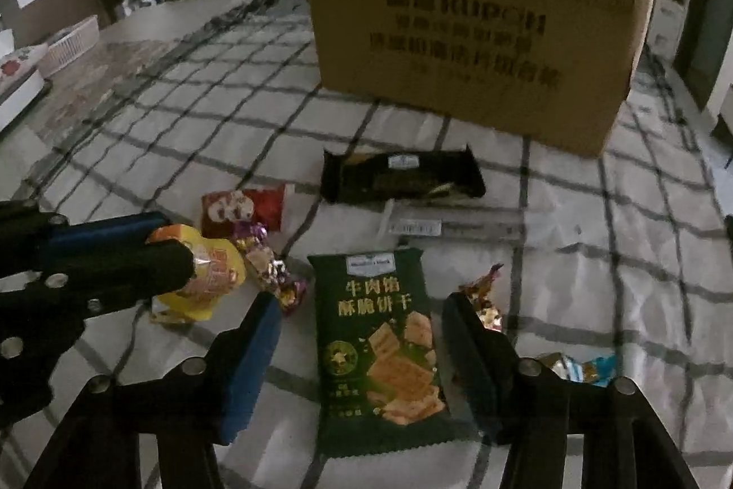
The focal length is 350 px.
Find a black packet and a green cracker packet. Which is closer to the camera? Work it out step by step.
Black packet: at (404, 174), depth: about 19.8 cm
Green cracker packet: at (385, 347), depth: about 12.6 cm
Depths: 12.6 < 19.8
Closer to the camera: green cracker packet
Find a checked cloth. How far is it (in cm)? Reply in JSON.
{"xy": [609, 223], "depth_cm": 17.1}
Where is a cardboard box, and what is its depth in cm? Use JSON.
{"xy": [475, 24], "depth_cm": 18.3}
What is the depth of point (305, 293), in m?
0.157
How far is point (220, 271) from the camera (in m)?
0.124
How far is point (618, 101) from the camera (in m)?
0.165
